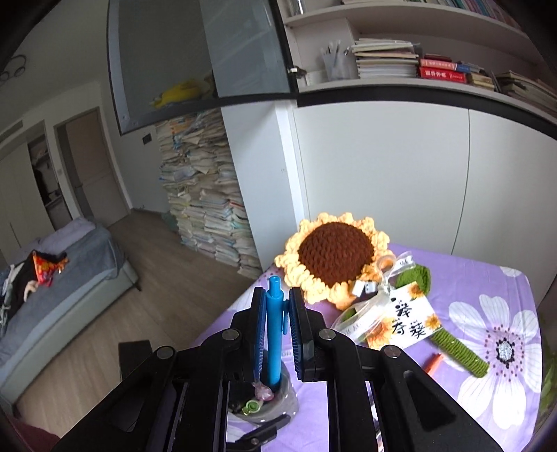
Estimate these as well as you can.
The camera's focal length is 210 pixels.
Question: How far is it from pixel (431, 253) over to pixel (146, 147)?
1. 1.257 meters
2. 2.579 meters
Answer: 2

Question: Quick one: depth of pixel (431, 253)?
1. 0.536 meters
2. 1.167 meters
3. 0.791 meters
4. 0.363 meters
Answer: 4

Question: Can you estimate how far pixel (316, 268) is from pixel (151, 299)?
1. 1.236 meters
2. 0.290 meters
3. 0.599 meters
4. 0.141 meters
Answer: 1

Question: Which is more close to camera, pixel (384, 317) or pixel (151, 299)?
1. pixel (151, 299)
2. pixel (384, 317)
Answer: 2

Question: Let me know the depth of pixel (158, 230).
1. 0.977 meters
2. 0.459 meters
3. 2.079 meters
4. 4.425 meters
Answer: 3

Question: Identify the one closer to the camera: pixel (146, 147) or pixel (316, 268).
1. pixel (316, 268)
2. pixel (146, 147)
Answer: 1

